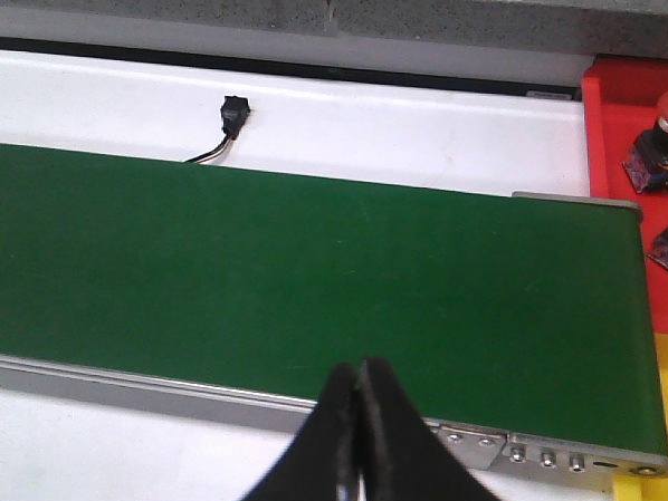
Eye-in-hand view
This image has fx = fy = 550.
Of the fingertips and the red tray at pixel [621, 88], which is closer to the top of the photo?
The red tray at pixel [621, 88].

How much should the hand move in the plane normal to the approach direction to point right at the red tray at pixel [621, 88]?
Right by 21.8cm, up by 3.8cm.

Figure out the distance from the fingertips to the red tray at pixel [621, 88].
Approximately 44.6cm.

